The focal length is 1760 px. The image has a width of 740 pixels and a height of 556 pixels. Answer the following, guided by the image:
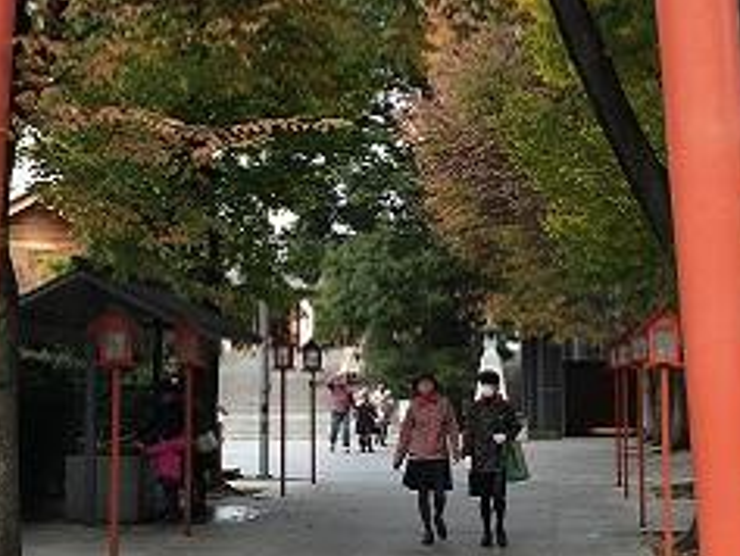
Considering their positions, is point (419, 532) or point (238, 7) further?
point (419, 532)

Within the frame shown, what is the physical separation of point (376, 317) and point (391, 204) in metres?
3.32

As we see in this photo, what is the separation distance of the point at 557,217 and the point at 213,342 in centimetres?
643

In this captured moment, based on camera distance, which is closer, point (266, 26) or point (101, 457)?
point (266, 26)

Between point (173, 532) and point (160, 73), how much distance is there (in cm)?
544

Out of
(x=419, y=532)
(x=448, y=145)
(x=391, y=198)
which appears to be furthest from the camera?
(x=391, y=198)

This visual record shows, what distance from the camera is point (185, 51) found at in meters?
16.6

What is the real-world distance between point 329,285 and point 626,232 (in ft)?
79.9

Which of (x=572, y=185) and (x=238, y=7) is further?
(x=572, y=185)

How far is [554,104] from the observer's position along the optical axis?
89.5 feet

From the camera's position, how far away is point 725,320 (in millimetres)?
12199

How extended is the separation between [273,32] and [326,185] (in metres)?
9.64

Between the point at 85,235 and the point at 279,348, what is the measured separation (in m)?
18.5

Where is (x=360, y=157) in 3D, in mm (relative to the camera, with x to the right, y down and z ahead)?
(-152, -1955, 28512)

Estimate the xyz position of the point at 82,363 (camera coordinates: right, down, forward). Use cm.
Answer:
(-406, 121, 2501)

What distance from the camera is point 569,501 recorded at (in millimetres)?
25238

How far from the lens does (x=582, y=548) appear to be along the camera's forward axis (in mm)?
18485

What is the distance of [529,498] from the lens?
84.9ft

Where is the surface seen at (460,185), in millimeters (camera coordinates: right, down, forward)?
(1809, -1842, 35074)

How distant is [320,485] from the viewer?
29.7 metres

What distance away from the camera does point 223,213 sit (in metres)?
23.7

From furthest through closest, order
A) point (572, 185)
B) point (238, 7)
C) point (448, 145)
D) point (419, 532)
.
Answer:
point (448, 145) > point (572, 185) > point (419, 532) > point (238, 7)

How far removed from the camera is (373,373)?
49731mm
